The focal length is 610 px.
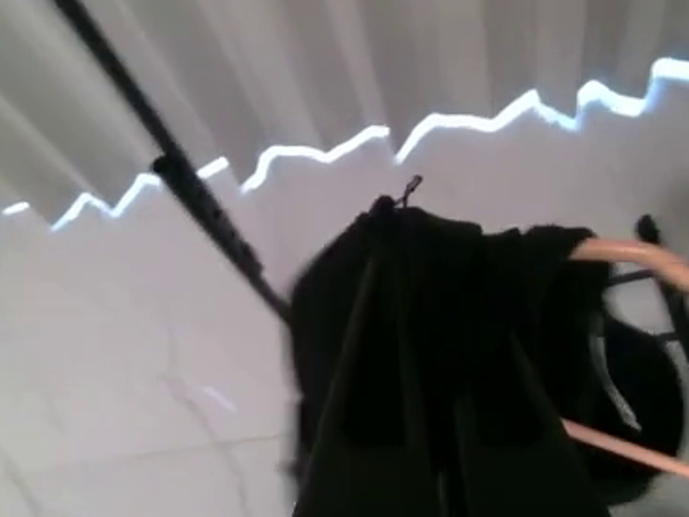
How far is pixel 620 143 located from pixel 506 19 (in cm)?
40.9

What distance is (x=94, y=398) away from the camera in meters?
1.387

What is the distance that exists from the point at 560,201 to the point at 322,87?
0.595 metres

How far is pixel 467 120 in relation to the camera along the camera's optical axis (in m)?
1.490

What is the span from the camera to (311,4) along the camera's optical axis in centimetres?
119.3

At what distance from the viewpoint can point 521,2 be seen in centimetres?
123.0

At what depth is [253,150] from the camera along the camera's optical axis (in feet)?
5.051

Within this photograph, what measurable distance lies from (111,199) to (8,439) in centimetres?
63.5

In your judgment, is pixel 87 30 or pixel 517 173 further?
pixel 517 173

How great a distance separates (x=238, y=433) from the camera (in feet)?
4.173

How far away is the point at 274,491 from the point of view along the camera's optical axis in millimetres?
1198

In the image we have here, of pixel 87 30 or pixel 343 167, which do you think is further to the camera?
pixel 343 167

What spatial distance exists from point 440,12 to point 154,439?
1.079m

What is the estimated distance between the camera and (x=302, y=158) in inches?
61.85

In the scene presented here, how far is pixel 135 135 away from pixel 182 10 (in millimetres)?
395

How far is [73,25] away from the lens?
527 mm

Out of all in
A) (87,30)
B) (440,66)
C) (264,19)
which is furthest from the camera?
(440,66)

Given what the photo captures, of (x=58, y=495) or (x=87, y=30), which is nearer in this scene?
(x=87, y=30)

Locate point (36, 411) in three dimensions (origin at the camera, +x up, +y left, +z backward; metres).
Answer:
(-0.353, 0.707, -1.405)

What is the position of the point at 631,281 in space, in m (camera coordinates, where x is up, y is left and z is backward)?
(-0.049, -0.592, -1.220)

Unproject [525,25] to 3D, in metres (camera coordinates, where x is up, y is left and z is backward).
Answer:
(0.494, -0.385, -1.278)

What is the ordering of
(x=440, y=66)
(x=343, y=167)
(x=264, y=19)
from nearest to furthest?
(x=264, y=19) → (x=440, y=66) → (x=343, y=167)

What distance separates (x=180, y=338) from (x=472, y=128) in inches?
34.12
